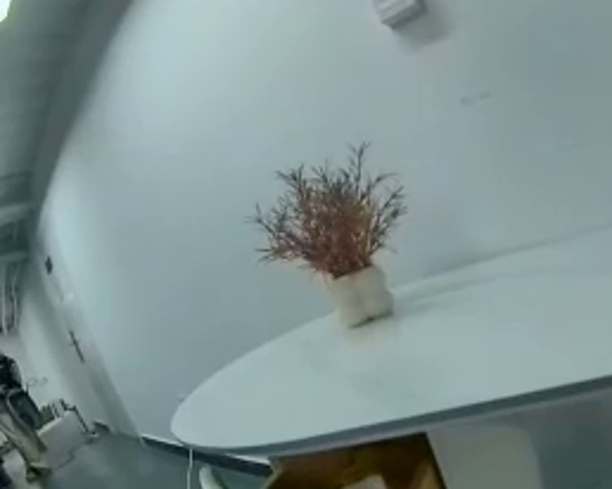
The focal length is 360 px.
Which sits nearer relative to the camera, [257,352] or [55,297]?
[257,352]

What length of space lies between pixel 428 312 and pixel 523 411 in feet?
0.965

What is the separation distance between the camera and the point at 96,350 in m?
2.816

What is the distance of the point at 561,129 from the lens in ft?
1.913

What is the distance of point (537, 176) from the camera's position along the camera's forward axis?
2.057 feet

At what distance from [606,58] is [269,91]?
0.826 meters

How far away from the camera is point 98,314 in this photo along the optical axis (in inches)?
98.09

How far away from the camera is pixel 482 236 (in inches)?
28.36

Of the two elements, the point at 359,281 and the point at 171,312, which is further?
the point at 171,312

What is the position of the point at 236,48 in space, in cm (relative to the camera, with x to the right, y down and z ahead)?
(-22.3, -60.8, 107.9)

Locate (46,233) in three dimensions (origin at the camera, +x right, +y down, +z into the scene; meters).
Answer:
(-2.405, -0.178, 3.039)

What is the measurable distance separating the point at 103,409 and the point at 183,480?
6.786ft

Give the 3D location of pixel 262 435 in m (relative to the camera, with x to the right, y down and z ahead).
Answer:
(-0.041, 0.162, 0.278)

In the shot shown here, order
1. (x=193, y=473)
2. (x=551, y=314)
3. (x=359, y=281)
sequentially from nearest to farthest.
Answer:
1. (x=551, y=314)
2. (x=359, y=281)
3. (x=193, y=473)

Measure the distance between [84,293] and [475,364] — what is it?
300.9 cm

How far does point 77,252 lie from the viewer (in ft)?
8.185

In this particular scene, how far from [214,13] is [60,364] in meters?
5.067

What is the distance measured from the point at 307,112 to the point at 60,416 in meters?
6.324

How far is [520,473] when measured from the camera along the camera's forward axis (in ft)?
1.161

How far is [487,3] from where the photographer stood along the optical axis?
0.621 meters

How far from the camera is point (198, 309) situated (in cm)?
151.9

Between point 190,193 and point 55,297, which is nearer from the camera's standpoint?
point 190,193

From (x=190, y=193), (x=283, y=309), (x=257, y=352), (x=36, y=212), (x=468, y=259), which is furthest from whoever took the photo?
(x=36, y=212)
